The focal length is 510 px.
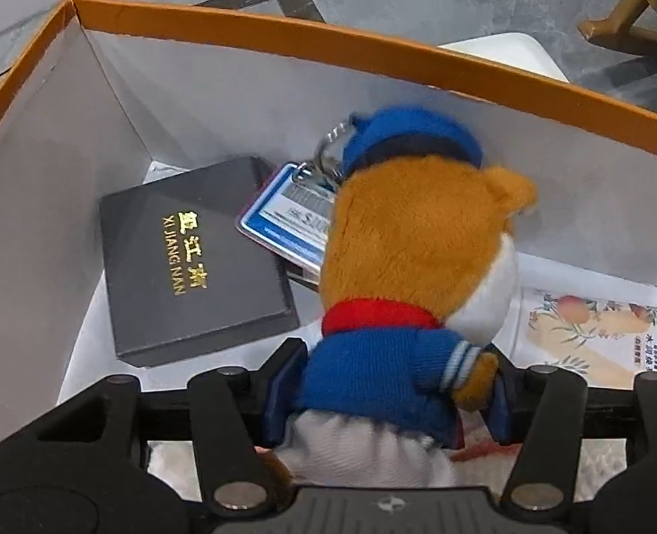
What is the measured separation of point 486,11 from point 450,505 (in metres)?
0.960

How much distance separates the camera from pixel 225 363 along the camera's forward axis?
0.208 m

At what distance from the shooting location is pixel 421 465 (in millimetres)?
101

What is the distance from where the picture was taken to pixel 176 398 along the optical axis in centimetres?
10.0

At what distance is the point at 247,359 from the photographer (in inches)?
8.20

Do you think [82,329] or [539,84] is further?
[82,329]

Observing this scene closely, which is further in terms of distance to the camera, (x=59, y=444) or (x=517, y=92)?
(x=517, y=92)

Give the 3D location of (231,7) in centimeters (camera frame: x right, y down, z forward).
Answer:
(-19.5, -48.0, 84.7)

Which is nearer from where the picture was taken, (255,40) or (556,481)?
(556,481)

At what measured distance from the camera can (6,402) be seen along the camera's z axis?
17.4cm

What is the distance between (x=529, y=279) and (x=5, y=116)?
0.222 meters

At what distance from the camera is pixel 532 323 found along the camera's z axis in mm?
186

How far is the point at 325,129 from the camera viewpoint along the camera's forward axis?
18.0 centimetres

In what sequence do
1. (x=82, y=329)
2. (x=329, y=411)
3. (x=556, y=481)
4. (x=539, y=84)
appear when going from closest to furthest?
(x=556, y=481) < (x=329, y=411) < (x=539, y=84) < (x=82, y=329)

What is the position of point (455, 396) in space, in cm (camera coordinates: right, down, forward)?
(2.8, 3.0, 11.0)

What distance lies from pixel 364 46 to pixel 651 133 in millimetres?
91

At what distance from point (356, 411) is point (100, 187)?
166 millimetres

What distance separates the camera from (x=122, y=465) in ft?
0.226

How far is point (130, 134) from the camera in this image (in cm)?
21.5

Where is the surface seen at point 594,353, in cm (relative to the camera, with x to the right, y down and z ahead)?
(10.6, 3.7, 18.2)

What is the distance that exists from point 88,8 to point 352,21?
0.768 metres

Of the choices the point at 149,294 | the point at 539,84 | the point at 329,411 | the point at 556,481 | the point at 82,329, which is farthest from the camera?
the point at 82,329

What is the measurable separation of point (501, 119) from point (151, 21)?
119mm
